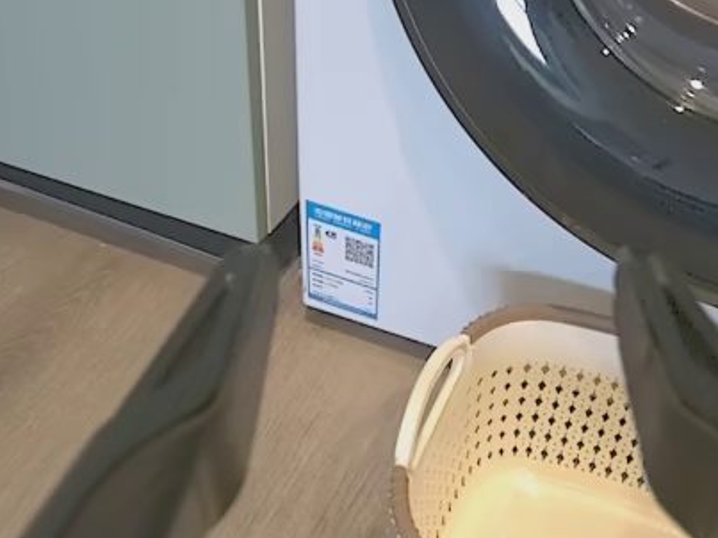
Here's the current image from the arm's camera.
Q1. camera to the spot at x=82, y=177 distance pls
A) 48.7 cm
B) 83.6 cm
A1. B

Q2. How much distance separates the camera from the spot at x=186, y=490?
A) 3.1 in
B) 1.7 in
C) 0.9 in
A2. A

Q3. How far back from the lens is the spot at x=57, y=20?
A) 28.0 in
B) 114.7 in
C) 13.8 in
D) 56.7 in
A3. A

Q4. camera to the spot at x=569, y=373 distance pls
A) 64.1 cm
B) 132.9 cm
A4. A

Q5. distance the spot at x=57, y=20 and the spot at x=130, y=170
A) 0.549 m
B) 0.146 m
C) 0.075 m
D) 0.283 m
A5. B

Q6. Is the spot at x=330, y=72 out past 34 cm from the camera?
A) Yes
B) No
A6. A

